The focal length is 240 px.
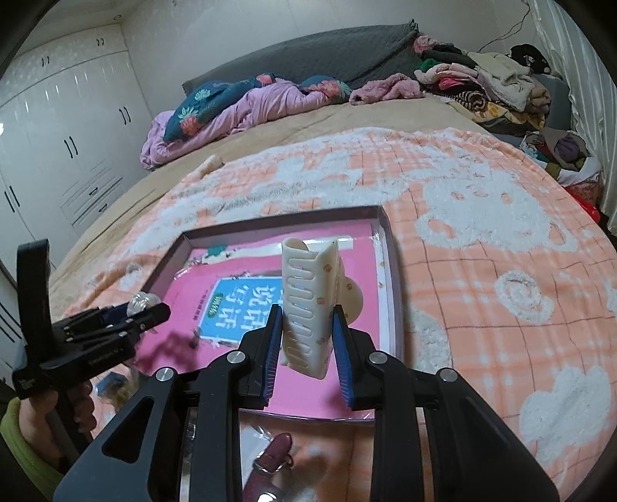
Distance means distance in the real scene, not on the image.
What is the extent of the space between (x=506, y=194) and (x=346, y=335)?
37.5cm

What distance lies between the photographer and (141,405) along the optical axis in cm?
4.5

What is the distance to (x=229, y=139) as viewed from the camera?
46.41 inches

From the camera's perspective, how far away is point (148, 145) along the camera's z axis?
4.293 ft

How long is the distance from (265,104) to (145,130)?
1.932 m

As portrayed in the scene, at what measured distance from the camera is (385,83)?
41.40 inches

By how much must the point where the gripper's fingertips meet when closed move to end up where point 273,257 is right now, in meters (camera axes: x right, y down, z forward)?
(-0.043, -0.032, 0.169)

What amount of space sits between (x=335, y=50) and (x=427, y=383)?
6.736 feet

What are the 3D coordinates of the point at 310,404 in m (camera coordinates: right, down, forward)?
(0.003, 0.116, 0.158)

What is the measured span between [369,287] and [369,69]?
187.2 centimetres

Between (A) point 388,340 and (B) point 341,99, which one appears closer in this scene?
(A) point 388,340

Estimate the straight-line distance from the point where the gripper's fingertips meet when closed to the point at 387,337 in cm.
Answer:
9.3

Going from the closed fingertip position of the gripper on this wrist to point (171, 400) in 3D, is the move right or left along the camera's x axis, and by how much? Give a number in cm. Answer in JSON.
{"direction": "left", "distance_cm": 3.9}

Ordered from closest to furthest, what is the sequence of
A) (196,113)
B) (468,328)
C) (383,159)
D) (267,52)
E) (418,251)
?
(468,328) < (418,251) < (383,159) < (196,113) < (267,52)

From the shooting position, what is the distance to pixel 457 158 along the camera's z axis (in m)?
0.391

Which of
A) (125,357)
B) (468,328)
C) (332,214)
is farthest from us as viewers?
(332,214)

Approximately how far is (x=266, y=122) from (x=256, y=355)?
1443 mm

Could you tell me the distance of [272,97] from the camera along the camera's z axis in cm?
116.4

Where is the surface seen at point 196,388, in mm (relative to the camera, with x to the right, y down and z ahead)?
(-35, 42, 60)

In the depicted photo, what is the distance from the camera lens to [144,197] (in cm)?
86.1

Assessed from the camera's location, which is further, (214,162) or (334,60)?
(334,60)

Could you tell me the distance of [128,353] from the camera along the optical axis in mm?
124

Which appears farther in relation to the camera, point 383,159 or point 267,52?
point 267,52

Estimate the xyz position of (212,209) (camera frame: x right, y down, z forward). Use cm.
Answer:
(-19.2, -9.1, 45.2)

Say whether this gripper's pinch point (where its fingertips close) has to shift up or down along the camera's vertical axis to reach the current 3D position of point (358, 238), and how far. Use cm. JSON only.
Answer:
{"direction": "up", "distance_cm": 5.5}

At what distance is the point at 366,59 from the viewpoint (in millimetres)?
1311

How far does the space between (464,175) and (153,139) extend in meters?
1.826
